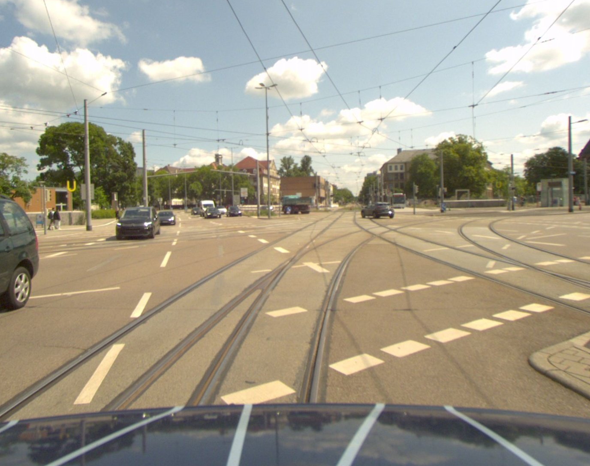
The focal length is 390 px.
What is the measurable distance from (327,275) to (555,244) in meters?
10.8

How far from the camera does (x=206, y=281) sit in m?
8.59

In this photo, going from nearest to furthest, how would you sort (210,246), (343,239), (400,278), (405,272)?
1. (400,278)
2. (405,272)
3. (210,246)
4. (343,239)

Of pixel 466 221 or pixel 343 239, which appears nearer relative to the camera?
pixel 343 239

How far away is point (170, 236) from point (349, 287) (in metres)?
14.5

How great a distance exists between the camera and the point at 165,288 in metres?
7.83

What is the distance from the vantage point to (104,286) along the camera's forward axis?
7.89m

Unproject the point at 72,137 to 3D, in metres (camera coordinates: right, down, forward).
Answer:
(-45.43, -19.29, 73.29)

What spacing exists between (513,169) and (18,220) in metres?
58.6

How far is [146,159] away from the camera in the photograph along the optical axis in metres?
43.2

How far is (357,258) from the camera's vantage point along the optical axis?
1250 centimetres

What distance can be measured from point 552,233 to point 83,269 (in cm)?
2051

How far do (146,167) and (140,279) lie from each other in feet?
126

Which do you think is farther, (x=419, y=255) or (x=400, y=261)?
(x=419, y=255)

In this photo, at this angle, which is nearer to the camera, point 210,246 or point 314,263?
point 314,263

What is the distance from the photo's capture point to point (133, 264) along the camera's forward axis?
1066cm

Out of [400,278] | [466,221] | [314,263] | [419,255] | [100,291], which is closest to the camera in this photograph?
[100,291]

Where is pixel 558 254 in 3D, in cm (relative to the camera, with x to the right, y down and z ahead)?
(798, 60, 1318)

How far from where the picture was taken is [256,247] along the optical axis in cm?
1503

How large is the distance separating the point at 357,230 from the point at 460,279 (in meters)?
14.6

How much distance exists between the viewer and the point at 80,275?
9.02 m

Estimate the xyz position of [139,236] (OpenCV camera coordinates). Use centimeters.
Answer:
(-753, 16, 1792)

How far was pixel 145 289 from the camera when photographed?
25.2 ft
